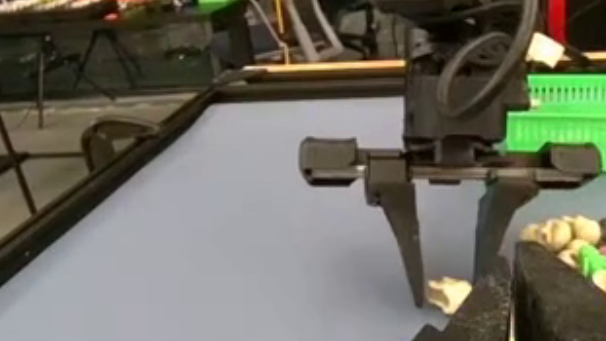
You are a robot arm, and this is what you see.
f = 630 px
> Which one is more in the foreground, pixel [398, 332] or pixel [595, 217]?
pixel [398, 332]
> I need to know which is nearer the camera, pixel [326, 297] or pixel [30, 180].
pixel [326, 297]
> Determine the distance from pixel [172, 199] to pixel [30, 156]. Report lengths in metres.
2.643
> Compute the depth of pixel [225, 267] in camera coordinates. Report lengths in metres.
0.456
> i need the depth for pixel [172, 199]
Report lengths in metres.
0.573
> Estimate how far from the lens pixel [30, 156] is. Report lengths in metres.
3.003
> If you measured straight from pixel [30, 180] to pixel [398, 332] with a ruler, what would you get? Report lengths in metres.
2.730
